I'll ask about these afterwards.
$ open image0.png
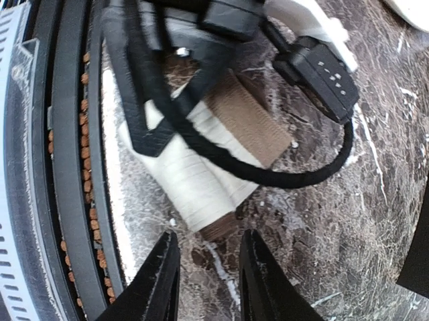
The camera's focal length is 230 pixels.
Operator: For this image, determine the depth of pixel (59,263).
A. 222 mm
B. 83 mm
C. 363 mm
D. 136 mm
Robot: D
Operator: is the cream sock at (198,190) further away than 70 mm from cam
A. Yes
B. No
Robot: A
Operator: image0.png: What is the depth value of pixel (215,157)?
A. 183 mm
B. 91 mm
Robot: B
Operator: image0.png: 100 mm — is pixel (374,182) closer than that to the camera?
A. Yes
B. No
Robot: B
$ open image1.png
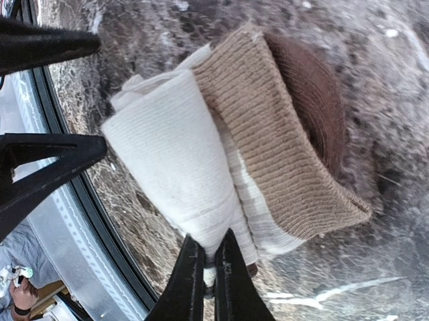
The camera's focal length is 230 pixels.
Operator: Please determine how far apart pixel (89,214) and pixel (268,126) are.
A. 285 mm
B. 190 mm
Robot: B
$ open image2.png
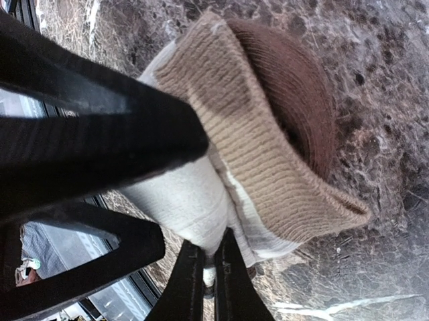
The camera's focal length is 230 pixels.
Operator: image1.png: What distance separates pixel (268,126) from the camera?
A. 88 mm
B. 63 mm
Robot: B
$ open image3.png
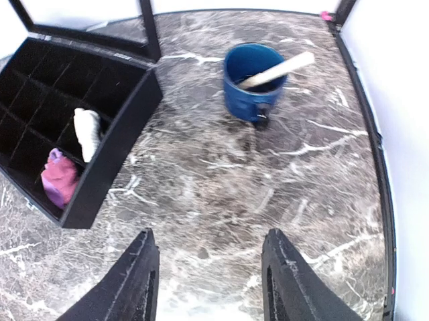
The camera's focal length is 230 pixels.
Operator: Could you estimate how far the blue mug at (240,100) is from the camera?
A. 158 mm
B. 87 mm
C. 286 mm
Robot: C
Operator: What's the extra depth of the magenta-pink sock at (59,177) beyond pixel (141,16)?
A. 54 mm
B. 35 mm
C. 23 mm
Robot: A
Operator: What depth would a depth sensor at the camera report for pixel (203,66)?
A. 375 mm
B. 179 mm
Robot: A
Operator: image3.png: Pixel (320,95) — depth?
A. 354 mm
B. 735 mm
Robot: A
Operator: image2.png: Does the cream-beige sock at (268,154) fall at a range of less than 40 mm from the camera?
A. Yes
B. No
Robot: B
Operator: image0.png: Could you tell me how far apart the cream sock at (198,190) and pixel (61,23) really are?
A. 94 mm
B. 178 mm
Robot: B
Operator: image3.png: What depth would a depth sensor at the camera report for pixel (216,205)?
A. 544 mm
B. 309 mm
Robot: B
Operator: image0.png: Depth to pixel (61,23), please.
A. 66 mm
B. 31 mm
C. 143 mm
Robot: C
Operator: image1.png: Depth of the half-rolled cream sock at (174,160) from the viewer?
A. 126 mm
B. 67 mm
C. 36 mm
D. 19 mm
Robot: B
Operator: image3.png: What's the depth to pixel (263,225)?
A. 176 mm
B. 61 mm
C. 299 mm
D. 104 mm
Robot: C
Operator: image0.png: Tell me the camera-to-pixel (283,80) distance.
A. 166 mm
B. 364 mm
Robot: A
